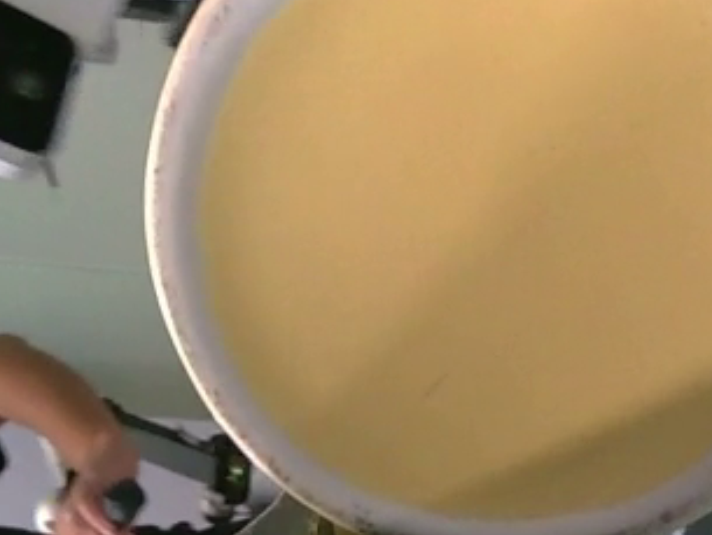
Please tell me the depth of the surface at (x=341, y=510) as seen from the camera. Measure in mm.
77
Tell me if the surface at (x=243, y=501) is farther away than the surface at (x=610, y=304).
Yes
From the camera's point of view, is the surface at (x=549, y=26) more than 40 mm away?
Yes
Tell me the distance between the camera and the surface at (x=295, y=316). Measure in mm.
76
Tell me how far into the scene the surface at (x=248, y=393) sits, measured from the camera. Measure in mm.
77
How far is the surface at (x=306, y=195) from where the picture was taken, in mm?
75
